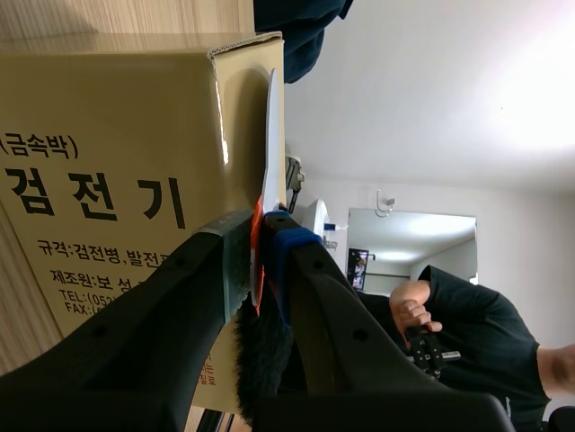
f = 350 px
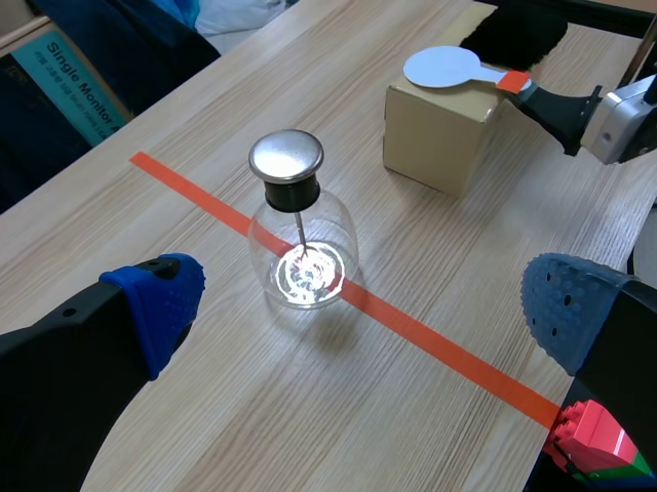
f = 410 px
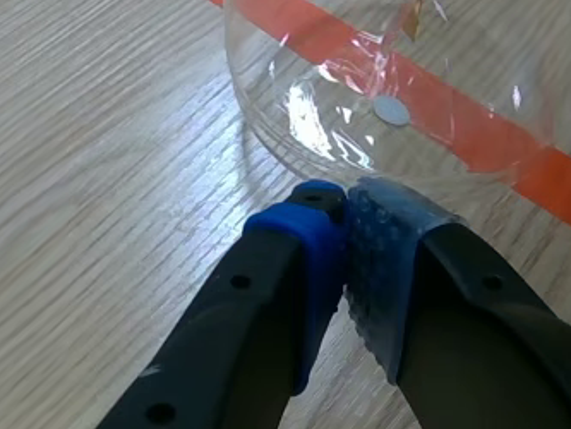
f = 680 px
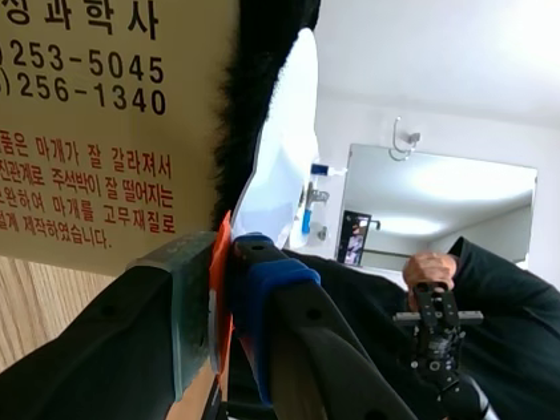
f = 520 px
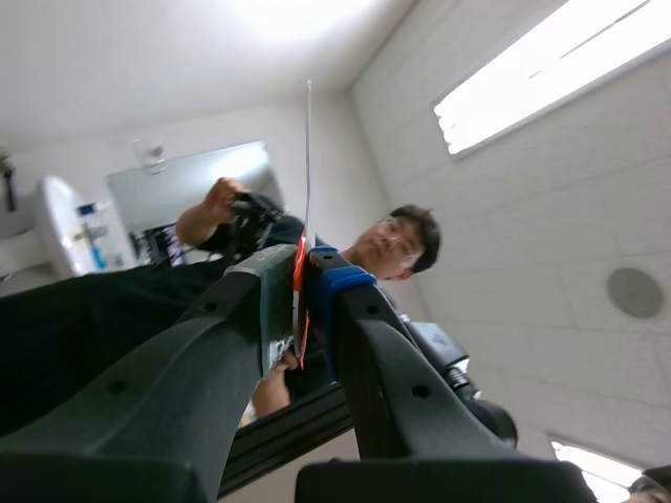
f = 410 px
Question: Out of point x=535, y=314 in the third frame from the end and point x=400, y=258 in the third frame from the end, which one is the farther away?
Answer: Point x=400, y=258 in the third frame from the end

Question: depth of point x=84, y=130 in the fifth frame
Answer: 6.6 feet

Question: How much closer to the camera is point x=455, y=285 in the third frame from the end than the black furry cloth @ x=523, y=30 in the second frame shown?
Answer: 0.9 feet

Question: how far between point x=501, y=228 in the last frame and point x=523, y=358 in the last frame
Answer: 2.2 feet

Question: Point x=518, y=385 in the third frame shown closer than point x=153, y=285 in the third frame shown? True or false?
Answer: True

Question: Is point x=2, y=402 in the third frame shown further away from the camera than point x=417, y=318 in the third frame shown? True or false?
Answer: True

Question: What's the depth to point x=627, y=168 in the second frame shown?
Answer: 1.4 feet

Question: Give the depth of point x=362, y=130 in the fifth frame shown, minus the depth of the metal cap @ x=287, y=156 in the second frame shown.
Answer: 7.6 feet

